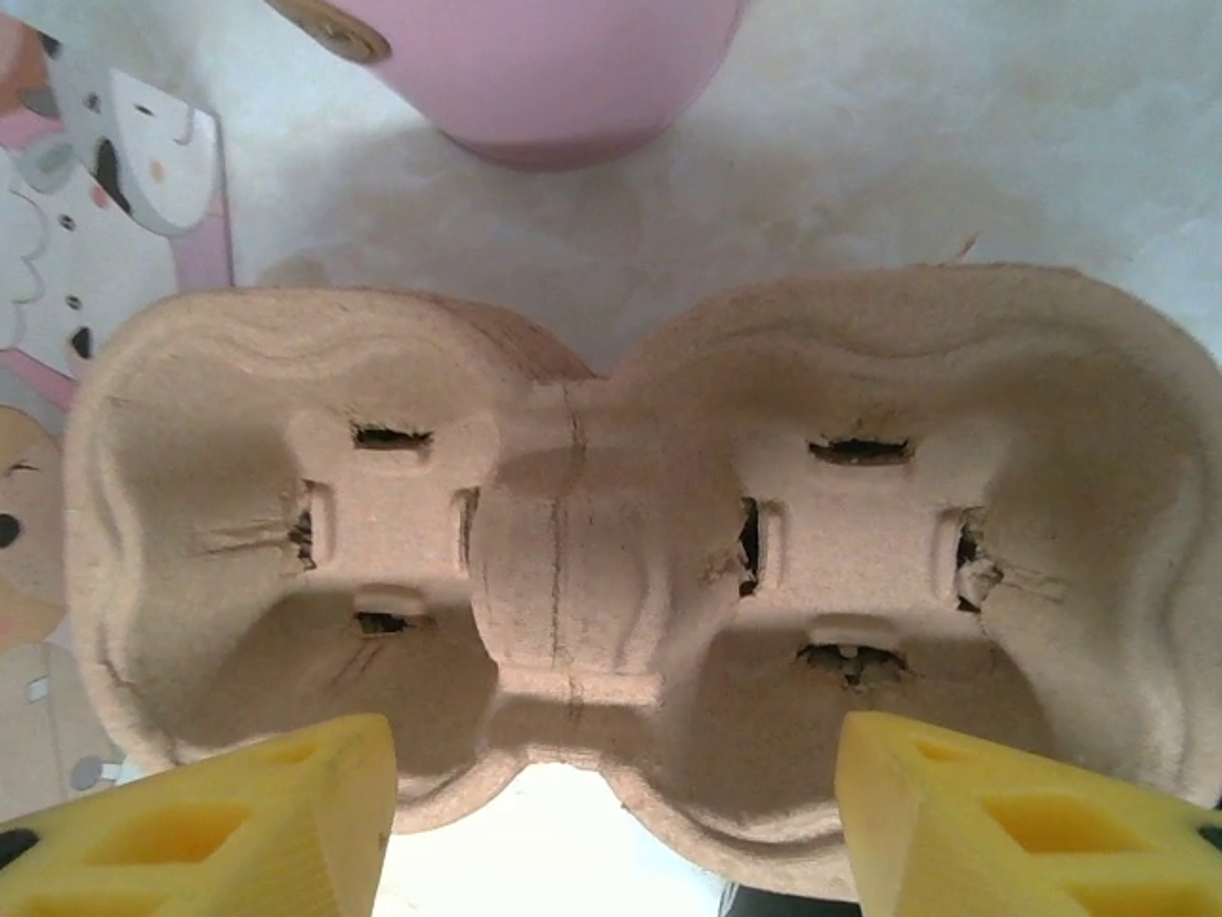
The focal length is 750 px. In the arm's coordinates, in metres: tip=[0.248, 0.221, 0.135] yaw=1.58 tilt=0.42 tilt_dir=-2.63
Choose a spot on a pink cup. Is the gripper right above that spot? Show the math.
Pink cup: at (541, 85)
Where the gripper would land: (661, 650)
Gap right in the image: about -0.029 m
Gap up in the image: about 0.110 m
Image right, in the arm's axes = (cos(yaw), sin(yaw)) = (cos(1.58), sin(1.58)) = (-0.009, 1.000)
Image up, in the arm's axes = (-sin(yaw), cos(yaw)) = (-1.000, -0.009)
Move = gap right * image right + gap up * image up = -0.029 * (-0.009, 1.000) + 0.110 * (-1.000, -0.009) = (-0.110, -0.030) m
New position = tip + move = (0.248, 0.221) + (-0.110, -0.030) = (0.138, 0.191) m
Distance to move = sqrt((-0.110)^2 + (-0.030)^2) = 0.114 m
Lined up (within 0.02 m)? 0.114 >= 0.02, so no
